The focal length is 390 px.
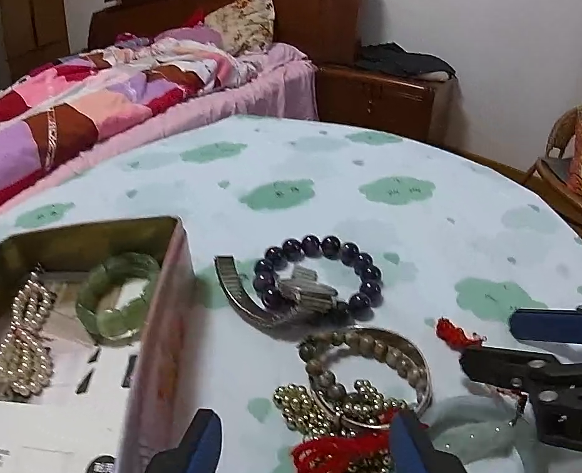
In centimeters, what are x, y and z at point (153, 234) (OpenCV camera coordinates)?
(-8.9, -0.4, 24.1)

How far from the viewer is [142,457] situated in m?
0.117

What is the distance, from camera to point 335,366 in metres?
0.191

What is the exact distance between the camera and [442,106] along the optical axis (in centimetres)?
154.6

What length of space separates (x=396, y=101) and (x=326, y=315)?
1462 millimetres

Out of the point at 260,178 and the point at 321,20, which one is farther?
the point at 321,20

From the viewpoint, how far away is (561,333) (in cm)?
17.1

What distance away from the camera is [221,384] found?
0.598 ft

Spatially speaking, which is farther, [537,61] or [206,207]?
[537,61]

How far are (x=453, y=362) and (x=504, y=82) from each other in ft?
5.887

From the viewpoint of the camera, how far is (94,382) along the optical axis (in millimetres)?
178

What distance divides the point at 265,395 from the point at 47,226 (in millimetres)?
272

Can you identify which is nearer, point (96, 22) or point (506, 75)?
point (506, 75)

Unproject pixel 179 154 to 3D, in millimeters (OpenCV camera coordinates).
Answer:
(-123, -95, 413)

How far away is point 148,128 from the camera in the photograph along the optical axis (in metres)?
1.021

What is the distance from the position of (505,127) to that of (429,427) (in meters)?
1.868

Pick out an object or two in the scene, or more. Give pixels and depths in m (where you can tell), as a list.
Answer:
- silver bangle [398,357]
- wooden nightstand [387,87]: 1.474 m
- patchwork quilt [48,137]: 0.808 m
- green bangle [117,294]
- pearl strand [27,338]
- red tassel charm [331,460]: 0.132 m

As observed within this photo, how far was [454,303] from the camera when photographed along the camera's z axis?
226 millimetres
